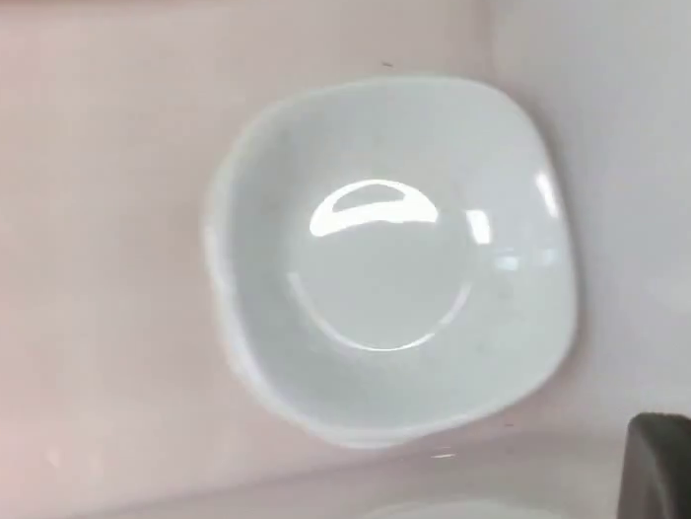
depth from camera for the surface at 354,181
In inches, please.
12.7 inches
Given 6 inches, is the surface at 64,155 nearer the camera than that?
no
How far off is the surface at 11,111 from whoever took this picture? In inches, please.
12.9 inches
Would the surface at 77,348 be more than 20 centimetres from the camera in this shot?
yes
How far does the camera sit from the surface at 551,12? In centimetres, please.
33.0 centimetres
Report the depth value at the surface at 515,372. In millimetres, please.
307 millimetres
